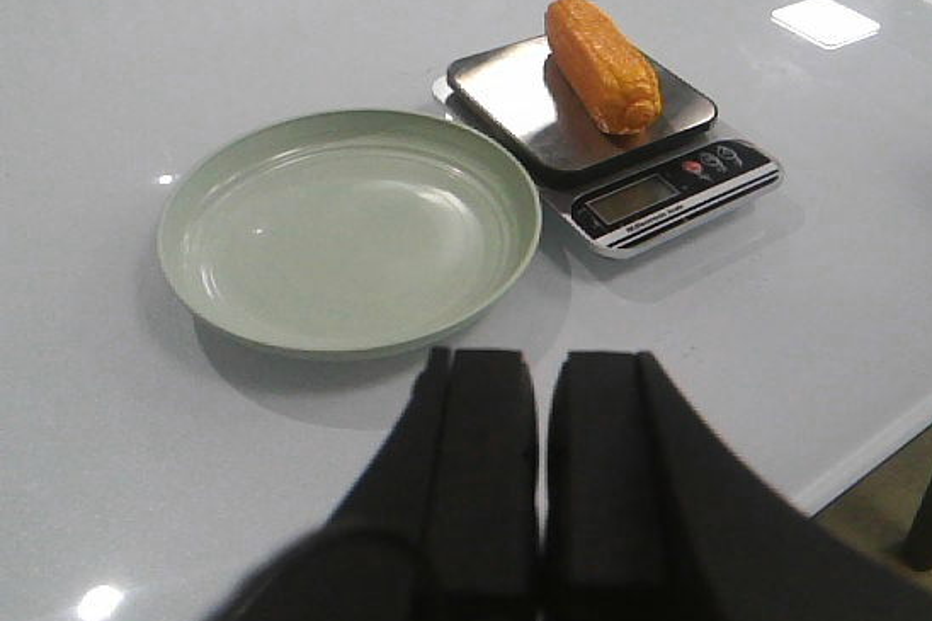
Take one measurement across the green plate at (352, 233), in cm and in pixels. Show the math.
Physical size ≈ 19.0 cm
Edges: (159, 234), (538, 234)
Size in pixels = 538 - 159 = 379 px
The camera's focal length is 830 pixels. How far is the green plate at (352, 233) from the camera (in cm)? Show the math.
Depth = focal length * physical size / size in pixels = 830 * 19.0 / 379 = 41.6 cm
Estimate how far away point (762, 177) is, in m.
0.50
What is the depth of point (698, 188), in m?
0.49
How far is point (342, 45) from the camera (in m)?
0.64
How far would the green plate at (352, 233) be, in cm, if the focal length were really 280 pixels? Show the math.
Depth = focal length * physical size / size in pixels = 280 * 19.0 / 379 = 14.0 cm
